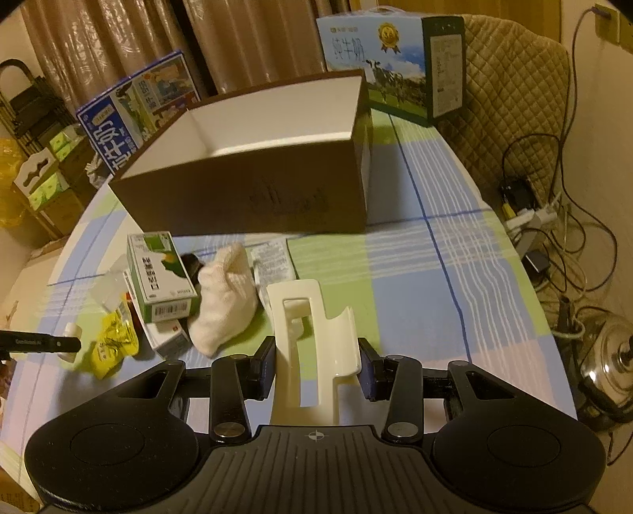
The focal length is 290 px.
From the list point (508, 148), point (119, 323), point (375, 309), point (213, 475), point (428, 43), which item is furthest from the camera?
point (508, 148)

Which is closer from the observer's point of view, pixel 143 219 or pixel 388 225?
pixel 388 225

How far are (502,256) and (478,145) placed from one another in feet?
1.656

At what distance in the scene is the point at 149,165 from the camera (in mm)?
399

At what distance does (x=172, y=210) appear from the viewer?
35.2 cm

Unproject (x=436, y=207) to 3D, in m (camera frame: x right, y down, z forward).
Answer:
(0.145, -0.080, 0.330)

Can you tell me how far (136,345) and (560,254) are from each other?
2.901ft

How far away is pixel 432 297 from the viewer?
26.2 centimetres

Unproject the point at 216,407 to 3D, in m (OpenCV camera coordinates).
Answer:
(-0.025, 0.033, 0.066)

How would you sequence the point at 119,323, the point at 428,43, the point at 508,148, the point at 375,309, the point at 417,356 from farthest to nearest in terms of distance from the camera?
the point at 508,148, the point at 428,43, the point at 119,323, the point at 375,309, the point at 417,356

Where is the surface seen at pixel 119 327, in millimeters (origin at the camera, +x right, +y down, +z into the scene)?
(-231, 63, 290)

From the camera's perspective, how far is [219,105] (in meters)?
0.456

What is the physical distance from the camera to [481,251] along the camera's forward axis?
27.8 centimetres

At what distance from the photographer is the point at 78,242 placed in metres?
0.484

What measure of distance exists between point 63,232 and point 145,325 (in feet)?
4.500

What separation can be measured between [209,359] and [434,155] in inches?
15.87

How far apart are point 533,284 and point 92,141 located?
1064 millimetres

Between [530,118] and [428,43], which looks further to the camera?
[530,118]

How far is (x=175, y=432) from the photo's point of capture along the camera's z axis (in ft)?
0.171

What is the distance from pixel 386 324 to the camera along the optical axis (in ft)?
0.840

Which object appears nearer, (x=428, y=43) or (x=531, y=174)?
(x=428, y=43)

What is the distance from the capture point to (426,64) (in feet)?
1.137

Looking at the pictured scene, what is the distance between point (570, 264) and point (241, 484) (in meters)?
0.839
